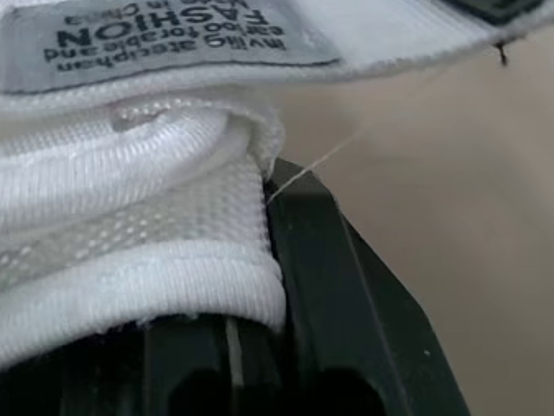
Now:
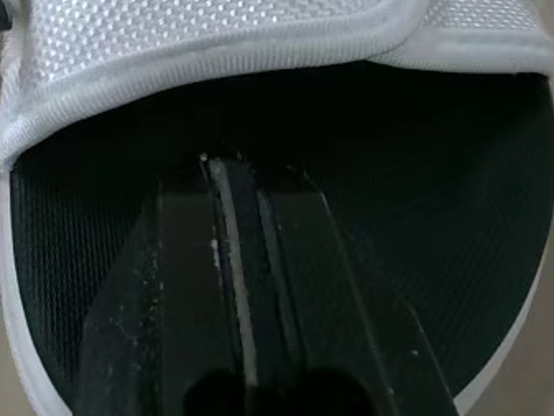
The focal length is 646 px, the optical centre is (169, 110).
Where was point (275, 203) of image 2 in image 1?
on the gripper
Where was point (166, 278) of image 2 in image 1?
on the gripper
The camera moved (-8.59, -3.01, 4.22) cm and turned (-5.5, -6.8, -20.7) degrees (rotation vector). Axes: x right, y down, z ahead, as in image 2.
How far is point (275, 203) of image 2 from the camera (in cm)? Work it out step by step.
Match in image 1: it moves with the camera, so can't triangulate
Estimated depth ~ 7.2 cm
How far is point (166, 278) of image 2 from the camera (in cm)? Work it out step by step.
Match in image 1: it moves with the camera, so can't triangulate
Estimated depth ~ 6.3 cm
